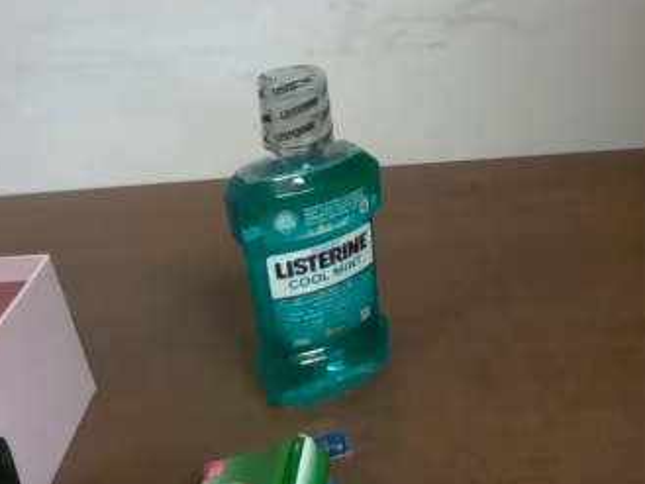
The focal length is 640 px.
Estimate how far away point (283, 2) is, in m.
0.55
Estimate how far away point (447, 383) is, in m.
0.35
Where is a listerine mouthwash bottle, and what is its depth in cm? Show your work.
Position in the image: (304, 193)
Endpoints: (238, 239), (373, 230)
Span in pixels = sqrt((373 - 238)**2 + (239 - 230)**2) = 135 px
Actual span ~ 6.7 cm
Depth = focal length * actual span / span in pixels = 640 * 6.7 / 135 = 31.8 cm
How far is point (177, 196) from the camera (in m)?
0.61
